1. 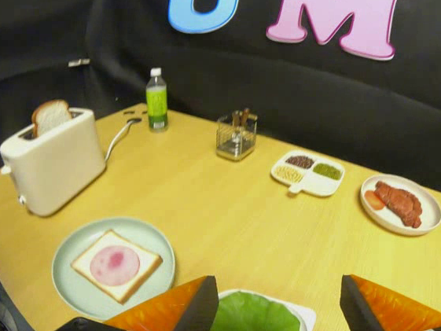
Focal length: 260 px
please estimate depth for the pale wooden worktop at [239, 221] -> From where the picture was taken, the pale wooden worktop at [239, 221] is about 45.5 cm away.
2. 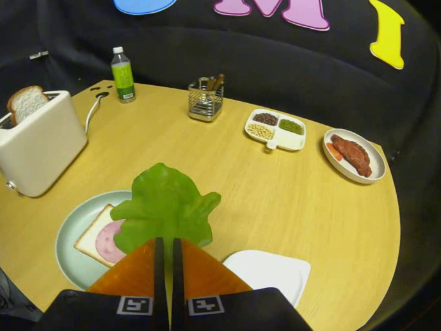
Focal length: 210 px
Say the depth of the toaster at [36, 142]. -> The camera sees the toaster at [36, 142] at a depth of 26.5 cm.
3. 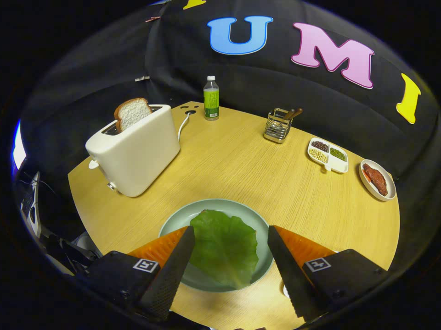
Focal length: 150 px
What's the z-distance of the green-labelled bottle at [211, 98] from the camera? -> Relative to the camera, the green-labelled bottle at [211, 98] sits at a depth of 53.3 cm.
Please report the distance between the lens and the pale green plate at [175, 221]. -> The pale green plate at [175, 221] has a depth from the camera of 24.8 cm.
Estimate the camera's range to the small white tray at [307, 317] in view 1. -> The estimated depth of the small white tray at [307, 317] in view 1 from the camera is 26.4 cm.
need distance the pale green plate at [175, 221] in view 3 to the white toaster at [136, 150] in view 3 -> A straight line from the pale green plate at [175, 221] in view 3 to the white toaster at [136, 150] in view 3 would be 17.6 cm long.
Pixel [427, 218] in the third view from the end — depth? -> Along the camera's viewing axis, pixel [427, 218] in the third view from the end is 38.2 cm out.
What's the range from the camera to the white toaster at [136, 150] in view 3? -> The white toaster at [136, 150] in view 3 sits 27.3 cm from the camera.
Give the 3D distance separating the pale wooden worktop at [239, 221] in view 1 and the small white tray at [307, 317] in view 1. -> Measured in 3D, the distance from the pale wooden worktop at [239, 221] in view 1 to the small white tray at [307, 317] in view 1 is 23.0 cm.
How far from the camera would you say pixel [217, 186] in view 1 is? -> Pixel [217, 186] in view 1 has a depth from the camera of 55.3 cm.
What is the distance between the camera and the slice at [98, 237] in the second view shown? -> The slice at [98, 237] in the second view shown sits 24.3 cm from the camera.
